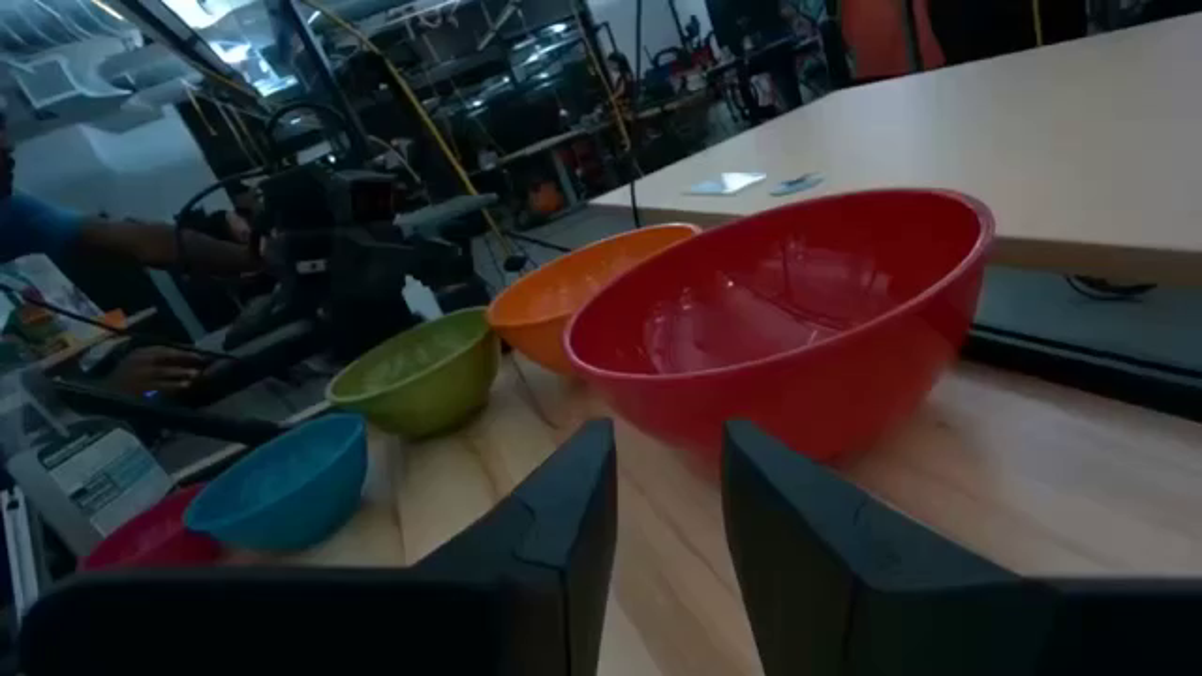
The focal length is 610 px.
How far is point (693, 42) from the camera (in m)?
4.448
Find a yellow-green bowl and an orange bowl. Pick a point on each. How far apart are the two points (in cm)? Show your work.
Yellow-green bowl: pixel (416, 384), depth ≈ 55.1 cm
Orange bowl: pixel (590, 269), depth ≈ 68.7 cm
Gap in the image plane ≈ 19.6 cm
Depth gap = 68.7 - 55.1 = 13.6 cm
Straight-line distance = √(gap in the image plane² + depth gap²) = √(19.6² + 13.6²) = 23.9 cm
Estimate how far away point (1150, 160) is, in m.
0.502
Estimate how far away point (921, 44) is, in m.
3.243
